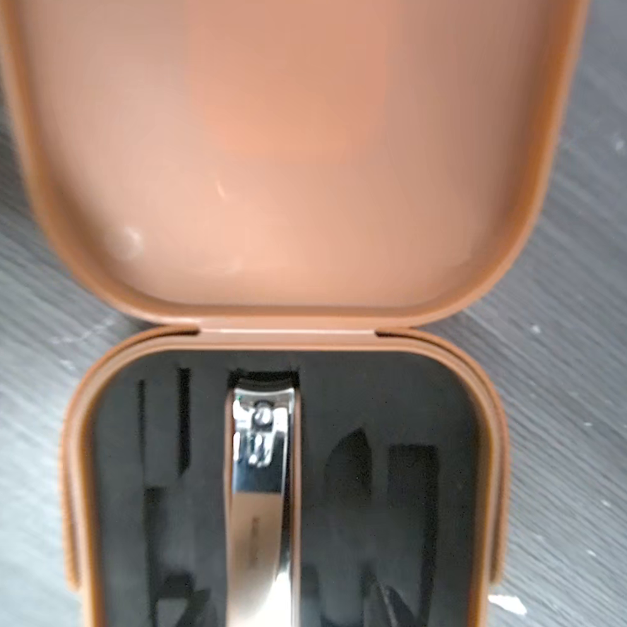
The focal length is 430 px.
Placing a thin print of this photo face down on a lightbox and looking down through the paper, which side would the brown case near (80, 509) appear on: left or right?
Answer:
right
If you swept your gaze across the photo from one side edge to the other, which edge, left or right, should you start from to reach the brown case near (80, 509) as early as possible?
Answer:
left
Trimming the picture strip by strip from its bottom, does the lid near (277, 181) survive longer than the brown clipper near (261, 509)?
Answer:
yes
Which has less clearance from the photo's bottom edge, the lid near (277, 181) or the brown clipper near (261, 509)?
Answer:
the brown clipper
